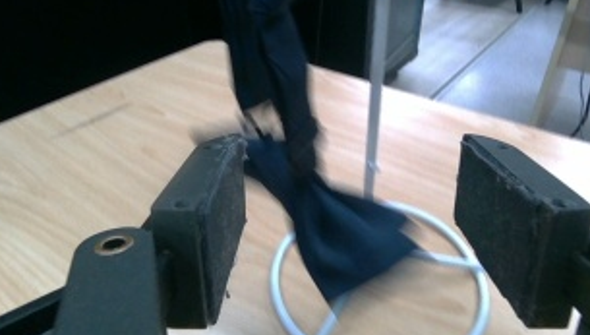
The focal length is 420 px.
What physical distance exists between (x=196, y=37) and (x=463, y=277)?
1336 millimetres

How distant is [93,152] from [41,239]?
11.0 cm

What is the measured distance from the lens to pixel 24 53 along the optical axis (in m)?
0.998

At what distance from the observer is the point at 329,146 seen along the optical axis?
1.287 feet

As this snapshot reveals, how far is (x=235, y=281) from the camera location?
27.6 cm

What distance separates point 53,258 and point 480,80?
6.466 feet

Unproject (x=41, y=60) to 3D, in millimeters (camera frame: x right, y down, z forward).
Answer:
(-612, -259, 1036)

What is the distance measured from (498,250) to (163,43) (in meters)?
1.372

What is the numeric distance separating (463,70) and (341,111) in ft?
5.874

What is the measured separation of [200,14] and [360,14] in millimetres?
541

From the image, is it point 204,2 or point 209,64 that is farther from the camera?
point 204,2

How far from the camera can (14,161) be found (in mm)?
394

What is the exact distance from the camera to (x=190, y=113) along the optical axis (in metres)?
0.453

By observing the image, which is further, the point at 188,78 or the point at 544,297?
the point at 188,78

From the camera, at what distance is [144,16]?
1224 millimetres

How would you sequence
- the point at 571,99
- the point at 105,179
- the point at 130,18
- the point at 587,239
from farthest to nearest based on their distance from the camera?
the point at 571,99
the point at 130,18
the point at 105,179
the point at 587,239

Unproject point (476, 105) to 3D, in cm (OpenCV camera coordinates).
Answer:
(77.0, -26.2, 172.4)

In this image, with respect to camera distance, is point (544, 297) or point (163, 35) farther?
point (163, 35)

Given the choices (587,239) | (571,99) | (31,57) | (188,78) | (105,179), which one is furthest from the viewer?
(571,99)

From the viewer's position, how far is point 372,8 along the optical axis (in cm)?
142.0

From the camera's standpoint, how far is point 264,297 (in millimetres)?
266

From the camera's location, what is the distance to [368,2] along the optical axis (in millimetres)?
1397

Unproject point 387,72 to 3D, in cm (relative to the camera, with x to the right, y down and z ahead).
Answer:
(41.6, -42.4, 183.9)
